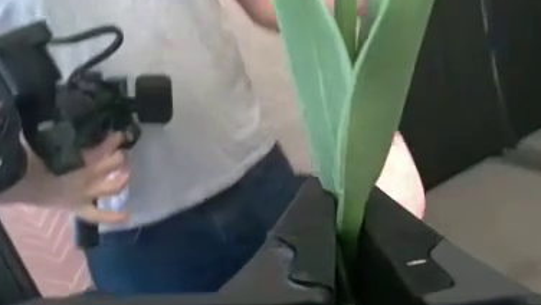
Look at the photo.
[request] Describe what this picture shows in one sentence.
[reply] Black gripper jaws are around the base of a green leafy stem, while a person in a pale top and blue jeans stands behind holding a black device.
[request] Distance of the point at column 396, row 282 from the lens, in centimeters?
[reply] Roughly 6.7cm
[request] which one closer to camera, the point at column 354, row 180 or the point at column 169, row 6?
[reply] The point at column 354, row 180
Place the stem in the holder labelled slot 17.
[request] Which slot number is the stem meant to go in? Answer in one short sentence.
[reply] It should go in slot 17.
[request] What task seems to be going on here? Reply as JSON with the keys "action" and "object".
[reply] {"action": "gripping", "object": "green leafy stem"}
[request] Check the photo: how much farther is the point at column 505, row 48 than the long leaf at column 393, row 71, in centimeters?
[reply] Roughly 241.0cm
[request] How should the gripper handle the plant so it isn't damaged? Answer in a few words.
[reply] Gently, by the lower stem.
